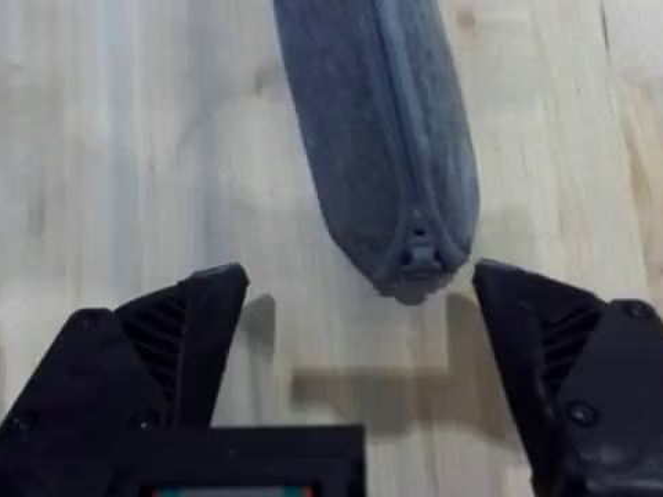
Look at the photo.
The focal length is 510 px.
Question: How far away does pixel (656, 118) sit from the point where this was shot in inches?
Answer: 11 inches

Question: Kindly provide the distance between pixel (656, 118) and pixel (394, 91). Use inches.
Answer: 7 inches

Question: Need the closer of pixel (394, 91) and pixel (37, 124) to the camera.
Answer: pixel (394, 91)

Question: Along the viewing direction, how far away is pixel (174, 93) in inches?
Answer: 12 inches

